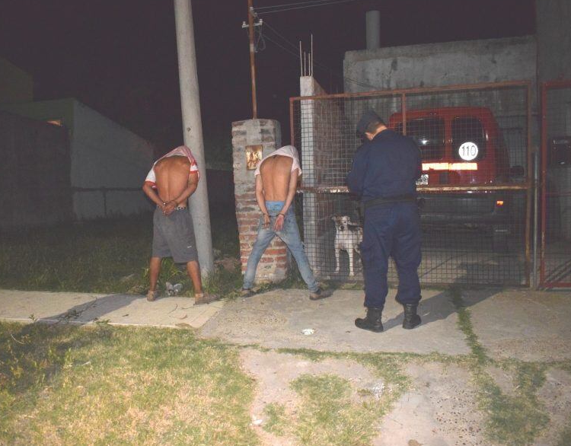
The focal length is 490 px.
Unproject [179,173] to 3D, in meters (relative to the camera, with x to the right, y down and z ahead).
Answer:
(-1.13, -0.52, 5.25)

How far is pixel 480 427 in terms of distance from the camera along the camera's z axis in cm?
282

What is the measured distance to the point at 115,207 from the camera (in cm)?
1845

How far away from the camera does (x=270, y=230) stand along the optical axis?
17.8 ft

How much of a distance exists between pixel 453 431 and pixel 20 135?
45.6 feet

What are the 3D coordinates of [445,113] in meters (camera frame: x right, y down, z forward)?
(2.11, -1.44, 6.49)

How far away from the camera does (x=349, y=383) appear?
3.35 m

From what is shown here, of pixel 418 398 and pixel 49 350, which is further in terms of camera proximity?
pixel 49 350

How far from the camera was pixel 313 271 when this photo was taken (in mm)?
6312

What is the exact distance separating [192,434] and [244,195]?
3.50 metres

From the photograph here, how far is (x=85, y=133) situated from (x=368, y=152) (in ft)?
47.8

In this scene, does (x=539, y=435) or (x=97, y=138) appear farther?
(x=97, y=138)

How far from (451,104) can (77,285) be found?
30.4 ft

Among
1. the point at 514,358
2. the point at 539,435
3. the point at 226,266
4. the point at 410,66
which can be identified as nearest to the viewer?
the point at 539,435

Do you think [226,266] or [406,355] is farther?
[226,266]

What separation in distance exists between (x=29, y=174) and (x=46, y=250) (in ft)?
19.9

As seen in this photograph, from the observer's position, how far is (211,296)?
5398 millimetres

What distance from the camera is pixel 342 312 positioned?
192 inches

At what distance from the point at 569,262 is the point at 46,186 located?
13420 millimetres

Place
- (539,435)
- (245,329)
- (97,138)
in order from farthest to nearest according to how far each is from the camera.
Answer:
(97,138) → (245,329) → (539,435)

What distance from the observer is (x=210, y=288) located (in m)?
5.87

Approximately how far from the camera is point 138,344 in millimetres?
4089

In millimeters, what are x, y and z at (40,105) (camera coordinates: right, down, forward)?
(-8197, -3939, 16478)
